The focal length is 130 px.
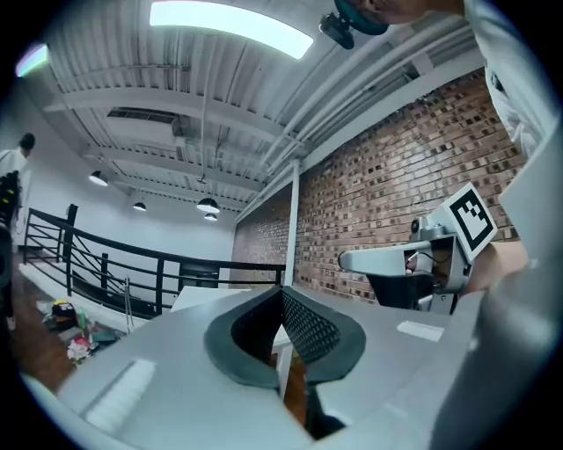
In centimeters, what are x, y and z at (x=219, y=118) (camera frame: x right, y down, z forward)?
(-80.7, -138.7, 139.5)

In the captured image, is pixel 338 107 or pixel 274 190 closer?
pixel 338 107

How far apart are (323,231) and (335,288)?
24.09 inches

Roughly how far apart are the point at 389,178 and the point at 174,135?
9.495ft

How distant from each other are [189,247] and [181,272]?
64.48 inches

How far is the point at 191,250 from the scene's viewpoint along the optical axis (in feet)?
18.139

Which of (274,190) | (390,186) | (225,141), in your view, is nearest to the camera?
(390,186)

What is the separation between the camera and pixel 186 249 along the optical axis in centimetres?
541.5

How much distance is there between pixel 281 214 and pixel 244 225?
3002 mm

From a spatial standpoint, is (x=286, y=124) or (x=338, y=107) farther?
(x=286, y=124)

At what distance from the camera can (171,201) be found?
17.648 ft

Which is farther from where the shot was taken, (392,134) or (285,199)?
(285,199)

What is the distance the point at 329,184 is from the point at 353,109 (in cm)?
111.1

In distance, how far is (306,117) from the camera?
1.638 m

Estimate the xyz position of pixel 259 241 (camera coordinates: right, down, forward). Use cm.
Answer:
(-50.5, 45.5, 320.2)

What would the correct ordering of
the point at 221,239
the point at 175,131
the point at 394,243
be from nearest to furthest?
the point at 394,243
the point at 175,131
the point at 221,239

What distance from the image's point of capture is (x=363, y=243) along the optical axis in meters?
0.990

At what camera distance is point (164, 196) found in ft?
17.068

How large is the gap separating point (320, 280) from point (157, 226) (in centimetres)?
713.8

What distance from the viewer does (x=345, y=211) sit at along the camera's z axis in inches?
48.03

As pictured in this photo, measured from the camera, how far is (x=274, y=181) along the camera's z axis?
8.739 feet

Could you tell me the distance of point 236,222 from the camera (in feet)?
22.298

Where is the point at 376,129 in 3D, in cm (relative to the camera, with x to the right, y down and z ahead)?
(93.2, -91.2, 97.0)
